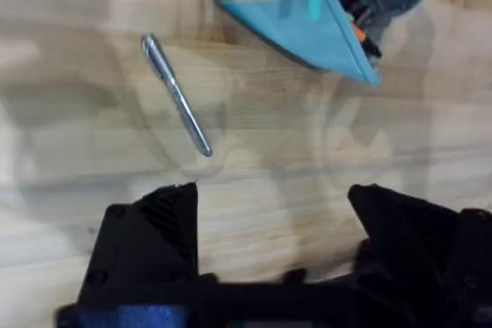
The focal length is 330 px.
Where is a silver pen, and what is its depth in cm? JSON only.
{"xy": [151, 46], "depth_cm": 30.3}
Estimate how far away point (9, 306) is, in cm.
33.0
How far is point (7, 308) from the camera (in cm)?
33.0
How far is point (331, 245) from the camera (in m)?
0.549
